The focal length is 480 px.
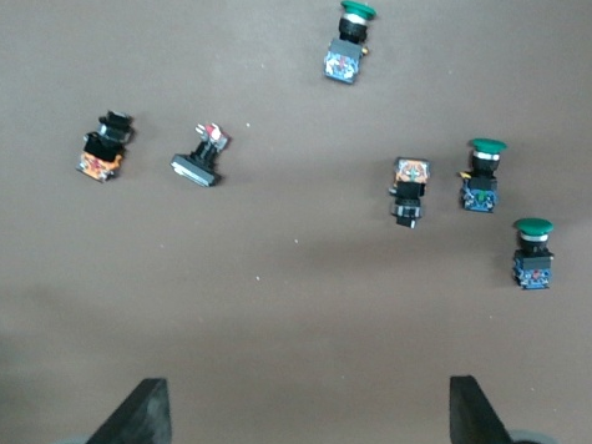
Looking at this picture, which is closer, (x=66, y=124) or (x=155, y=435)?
(x=155, y=435)

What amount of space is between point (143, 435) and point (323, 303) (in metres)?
0.468

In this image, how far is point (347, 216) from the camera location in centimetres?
56.6

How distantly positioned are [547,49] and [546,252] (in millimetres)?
225

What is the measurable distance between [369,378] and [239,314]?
186mm

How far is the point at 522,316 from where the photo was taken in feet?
1.882

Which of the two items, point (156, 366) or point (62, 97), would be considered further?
point (156, 366)

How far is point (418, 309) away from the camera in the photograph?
23.10 inches

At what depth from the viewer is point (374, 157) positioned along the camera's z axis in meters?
0.546

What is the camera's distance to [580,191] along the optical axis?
52.9cm

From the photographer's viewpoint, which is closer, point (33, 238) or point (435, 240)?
point (435, 240)

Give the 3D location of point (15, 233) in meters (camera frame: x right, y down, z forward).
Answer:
(-0.342, 0.015, 0.618)

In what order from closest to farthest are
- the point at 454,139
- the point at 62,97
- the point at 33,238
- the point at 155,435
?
the point at 155,435 < the point at 454,139 < the point at 62,97 < the point at 33,238

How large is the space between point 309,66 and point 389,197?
0.172m

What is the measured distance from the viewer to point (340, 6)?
0.510m

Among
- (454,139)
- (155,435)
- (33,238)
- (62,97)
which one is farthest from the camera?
(33,238)

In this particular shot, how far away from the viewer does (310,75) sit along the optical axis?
53.1cm

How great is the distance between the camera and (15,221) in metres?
0.614

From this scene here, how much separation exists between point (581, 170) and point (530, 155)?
62 mm

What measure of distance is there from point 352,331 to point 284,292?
0.098 meters

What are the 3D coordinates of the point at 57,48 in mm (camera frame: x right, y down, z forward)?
(-263, -193, 554)

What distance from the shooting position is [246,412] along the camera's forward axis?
25.59 inches

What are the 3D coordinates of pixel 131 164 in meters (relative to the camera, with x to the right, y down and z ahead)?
(-0.190, -0.067, 0.579)
